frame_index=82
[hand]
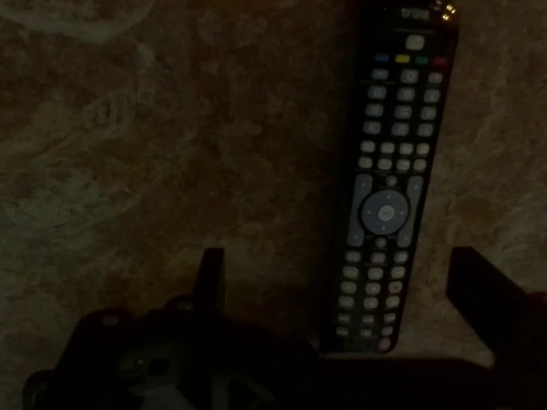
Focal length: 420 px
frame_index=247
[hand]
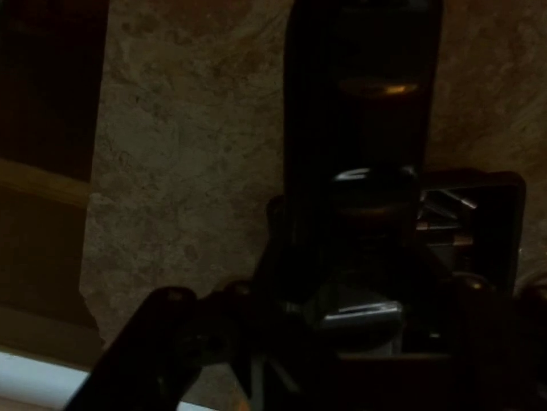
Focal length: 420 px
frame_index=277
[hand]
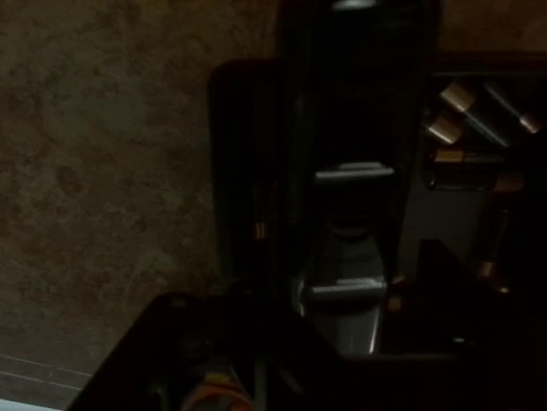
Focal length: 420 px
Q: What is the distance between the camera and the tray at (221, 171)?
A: 16.3 centimeters
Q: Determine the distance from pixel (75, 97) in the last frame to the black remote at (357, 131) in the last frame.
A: 13.8 centimeters
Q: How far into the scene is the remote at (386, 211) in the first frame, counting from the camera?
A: 21.2 centimeters
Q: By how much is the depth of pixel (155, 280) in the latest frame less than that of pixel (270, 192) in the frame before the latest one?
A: 8.7 centimeters
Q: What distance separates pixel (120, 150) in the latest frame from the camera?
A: 20.9 centimeters
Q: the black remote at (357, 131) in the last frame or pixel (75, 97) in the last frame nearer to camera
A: The black remote at (357, 131) in the last frame
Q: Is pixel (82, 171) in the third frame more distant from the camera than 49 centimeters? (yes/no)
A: No
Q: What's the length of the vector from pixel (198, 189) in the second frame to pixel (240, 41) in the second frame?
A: 11.9 centimeters
